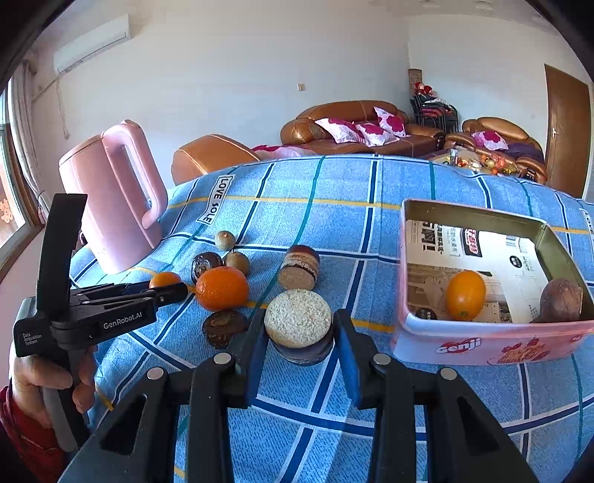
Prompt: What's the distance from my viewpoint to the pink Genji tin @ (482, 343)? Roughly is fine.
Response: 4 inches.

Prompt: How far away does the round speckled-top cake @ (297, 323) sit from the point where this was shot? Roughly is fine.
Response: 4 inches.

Prompt: Tell me the distance from the viewpoint to the point at (243, 282). Roughly is fine.
Response: 7 inches.

Prompt: Along the viewing direction, how far away is the point at (298, 127)? Roughly is fine.
Response: 83 inches.

Prompt: Tell me if the point at (252, 156) is farther away than the point at (154, 99).
Response: No.

Prompt: Which of the point at (428, 343) or the point at (427, 382) is the shorter distance from the camera?
Response: The point at (427, 382).

Prompt: Depth to the point at (345, 186), please. Roughly is fine.
Response: 11 inches.

